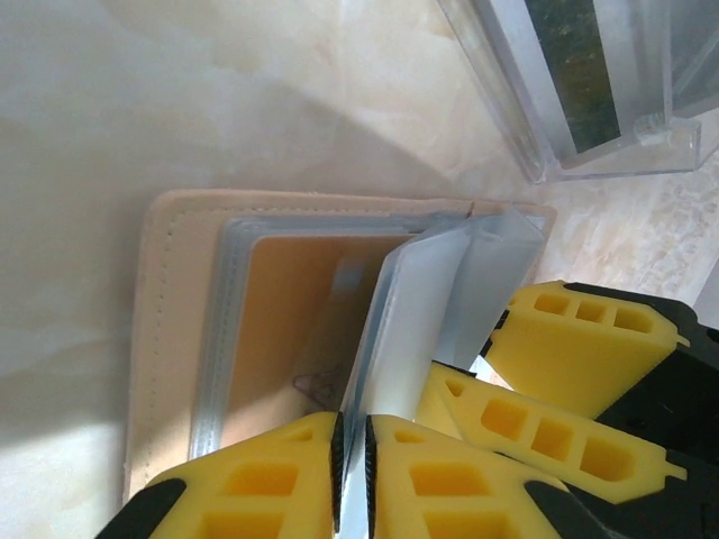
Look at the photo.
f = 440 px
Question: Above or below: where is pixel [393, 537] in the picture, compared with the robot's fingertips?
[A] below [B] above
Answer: A

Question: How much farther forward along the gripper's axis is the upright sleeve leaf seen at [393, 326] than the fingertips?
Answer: 1.1cm

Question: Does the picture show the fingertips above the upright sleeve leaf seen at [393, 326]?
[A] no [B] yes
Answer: A

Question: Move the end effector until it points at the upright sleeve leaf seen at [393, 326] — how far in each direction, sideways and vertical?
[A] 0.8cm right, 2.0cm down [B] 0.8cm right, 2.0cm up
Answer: B

